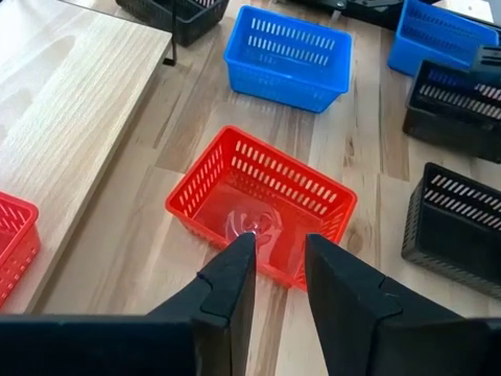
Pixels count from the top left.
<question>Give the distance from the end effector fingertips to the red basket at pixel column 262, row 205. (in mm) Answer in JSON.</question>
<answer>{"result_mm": 265}</answer>
